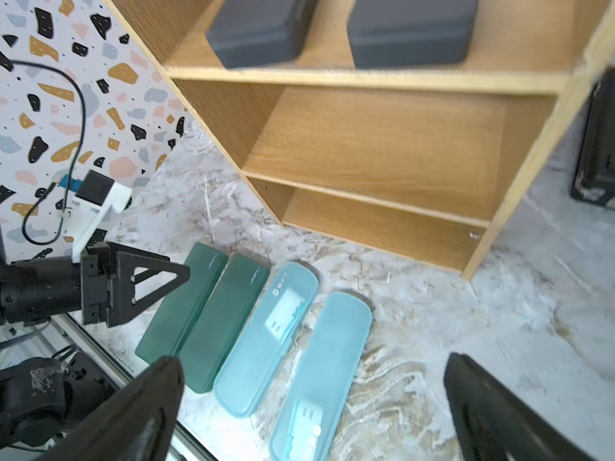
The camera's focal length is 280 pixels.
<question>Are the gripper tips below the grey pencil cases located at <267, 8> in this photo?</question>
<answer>yes</answer>
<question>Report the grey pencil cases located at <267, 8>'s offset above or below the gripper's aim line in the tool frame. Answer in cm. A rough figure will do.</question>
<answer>up: 12 centimeters</answer>
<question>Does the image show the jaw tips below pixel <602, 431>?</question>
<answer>no</answer>
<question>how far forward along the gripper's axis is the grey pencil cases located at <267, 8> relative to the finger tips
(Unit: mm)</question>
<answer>around 173 millimeters</answer>
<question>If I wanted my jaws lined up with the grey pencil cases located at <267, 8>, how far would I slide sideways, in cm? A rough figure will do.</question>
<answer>left: 4 centimeters</answer>
